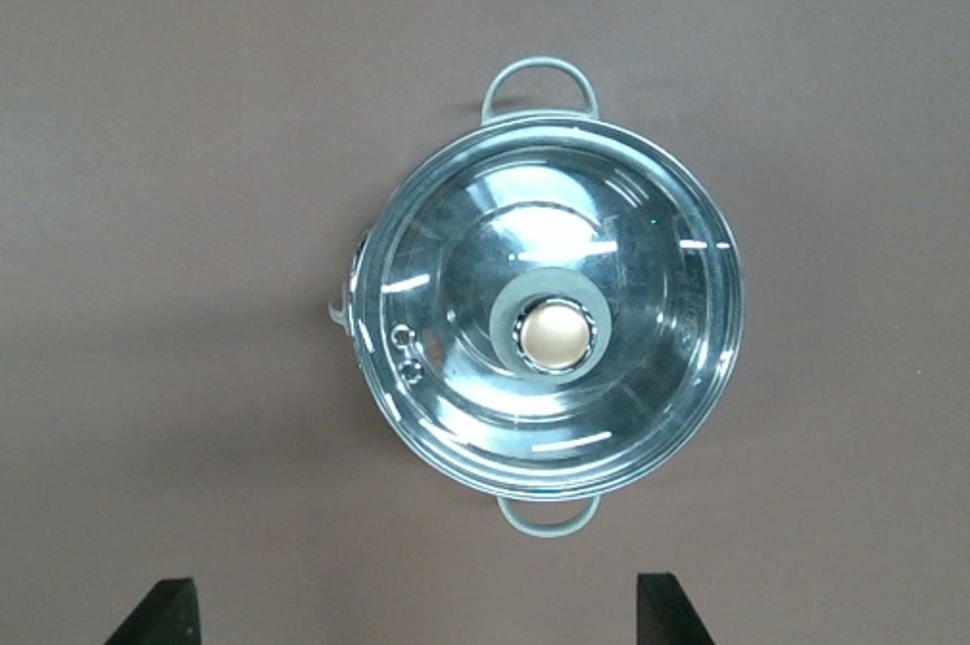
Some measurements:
Query: Are my fingertips within 0.1 meters of the pot near (542, 331)? Format: JSON
Result: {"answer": false}
